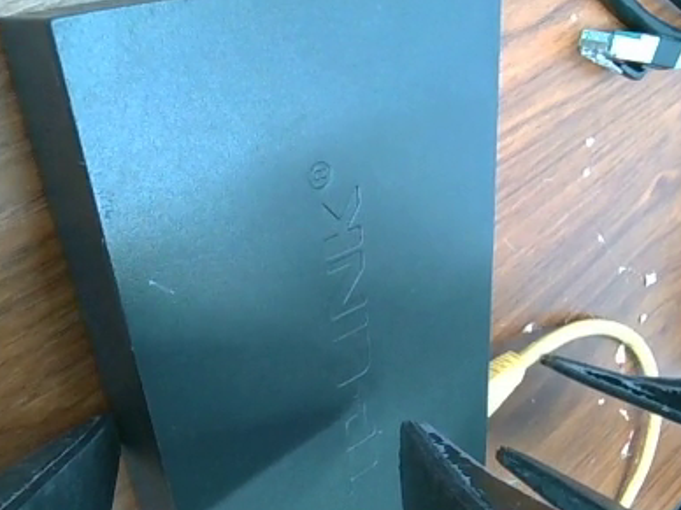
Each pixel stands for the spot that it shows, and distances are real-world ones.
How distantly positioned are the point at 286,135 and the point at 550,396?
0.656ft

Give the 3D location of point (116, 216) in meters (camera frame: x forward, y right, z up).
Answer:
(0.106, -0.035, 0.006)

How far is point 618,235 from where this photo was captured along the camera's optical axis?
278 mm

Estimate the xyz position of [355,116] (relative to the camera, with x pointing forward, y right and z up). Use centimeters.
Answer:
(13.4, 0.3, 2.6)

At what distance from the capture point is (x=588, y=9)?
0.221 meters

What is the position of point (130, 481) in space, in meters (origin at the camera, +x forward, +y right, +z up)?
(0.152, -0.049, -0.052)

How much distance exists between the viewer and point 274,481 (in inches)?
5.77

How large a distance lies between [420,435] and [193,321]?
1.87 inches

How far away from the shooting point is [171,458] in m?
0.126

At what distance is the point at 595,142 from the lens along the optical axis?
246mm

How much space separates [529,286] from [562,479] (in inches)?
2.61

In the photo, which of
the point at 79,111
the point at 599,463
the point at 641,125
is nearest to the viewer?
the point at 79,111

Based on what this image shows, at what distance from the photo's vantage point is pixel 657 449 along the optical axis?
15.28 inches

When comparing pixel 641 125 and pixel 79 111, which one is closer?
pixel 79 111

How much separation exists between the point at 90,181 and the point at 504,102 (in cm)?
13.9

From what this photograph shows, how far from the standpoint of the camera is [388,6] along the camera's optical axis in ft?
0.435

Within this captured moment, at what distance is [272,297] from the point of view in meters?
0.132

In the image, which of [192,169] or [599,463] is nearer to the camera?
[192,169]

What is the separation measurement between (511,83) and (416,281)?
0.260ft

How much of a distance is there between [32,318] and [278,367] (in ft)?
0.161

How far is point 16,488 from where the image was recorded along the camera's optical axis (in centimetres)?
9.5

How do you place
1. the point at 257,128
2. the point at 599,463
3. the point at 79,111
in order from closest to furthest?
the point at 79,111 < the point at 257,128 < the point at 599,463

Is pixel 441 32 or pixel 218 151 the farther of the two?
pixel 441 32
